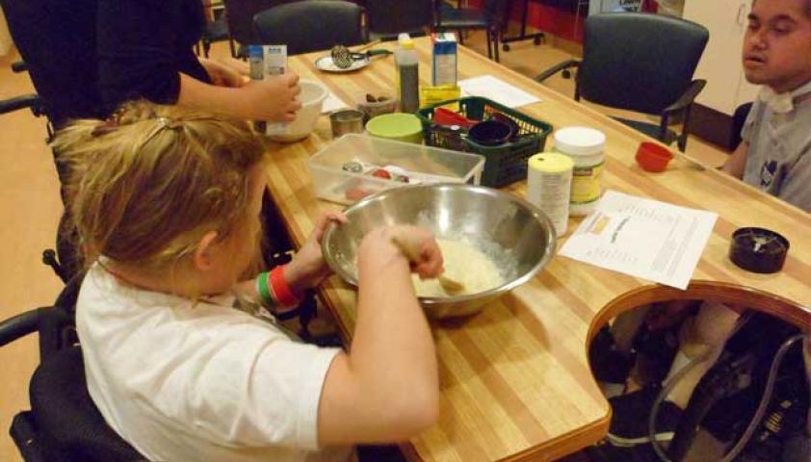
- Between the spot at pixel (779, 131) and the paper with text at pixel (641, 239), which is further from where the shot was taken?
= spot at pixel (779, 131)
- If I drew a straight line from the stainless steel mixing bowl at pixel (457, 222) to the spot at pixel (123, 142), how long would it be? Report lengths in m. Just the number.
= 0.58
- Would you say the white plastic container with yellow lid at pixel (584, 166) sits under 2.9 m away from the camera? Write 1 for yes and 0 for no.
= 1
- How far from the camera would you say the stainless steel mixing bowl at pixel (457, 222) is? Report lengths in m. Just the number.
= 1.47
